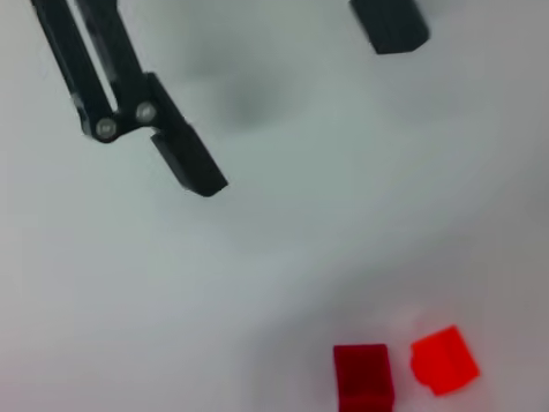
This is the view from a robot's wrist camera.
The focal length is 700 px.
- With respect to the separate tiny red block at [361, 365], what is the relative position of the small red block at [443, 362] along the camera's left/right, up/down and forward/back axes? I need it in centimetres.
= right 2.2, up 0.2, back 0.3
- Looking at the gripper camera image, is the small red block at [443, 362] narrower than 4 centimeters?
= yes
